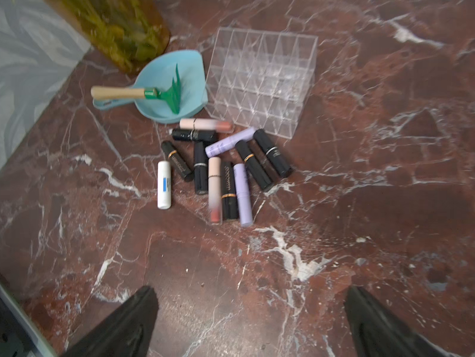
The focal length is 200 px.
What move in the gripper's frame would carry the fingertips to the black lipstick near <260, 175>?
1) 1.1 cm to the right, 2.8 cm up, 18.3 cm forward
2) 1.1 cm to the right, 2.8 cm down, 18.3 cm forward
2
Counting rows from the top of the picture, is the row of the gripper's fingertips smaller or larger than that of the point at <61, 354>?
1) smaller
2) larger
1
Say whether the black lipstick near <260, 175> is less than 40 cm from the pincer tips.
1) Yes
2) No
1
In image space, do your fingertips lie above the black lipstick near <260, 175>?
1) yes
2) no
2
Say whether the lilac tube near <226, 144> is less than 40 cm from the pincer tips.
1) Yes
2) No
1
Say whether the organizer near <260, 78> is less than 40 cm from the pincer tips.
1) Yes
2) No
1
